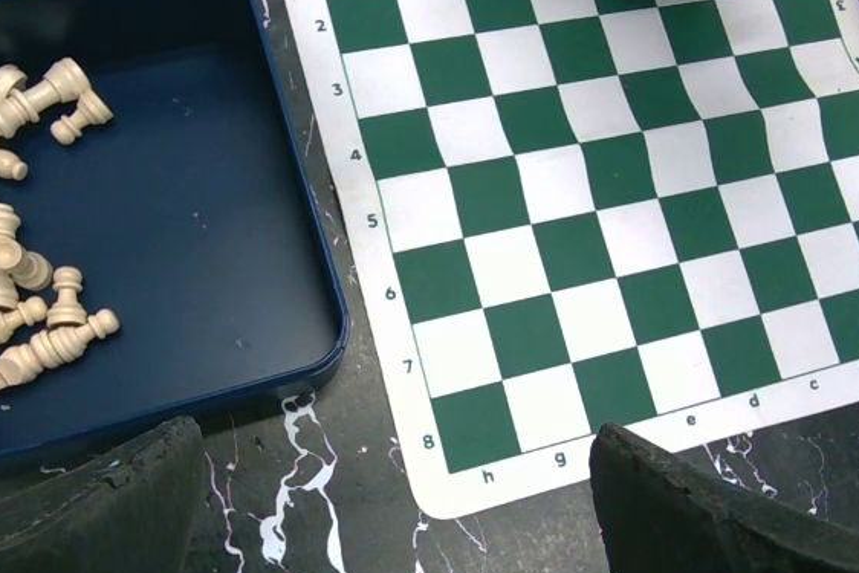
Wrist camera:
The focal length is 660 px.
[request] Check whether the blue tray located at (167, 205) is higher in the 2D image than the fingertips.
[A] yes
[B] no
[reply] A
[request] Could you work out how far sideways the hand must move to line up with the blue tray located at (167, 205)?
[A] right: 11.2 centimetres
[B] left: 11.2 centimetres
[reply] B
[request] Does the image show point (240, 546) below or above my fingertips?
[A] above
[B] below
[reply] B
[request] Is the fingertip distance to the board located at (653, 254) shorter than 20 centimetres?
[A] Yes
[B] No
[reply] B
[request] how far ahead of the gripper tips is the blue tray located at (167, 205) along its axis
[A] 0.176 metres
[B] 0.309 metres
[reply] A
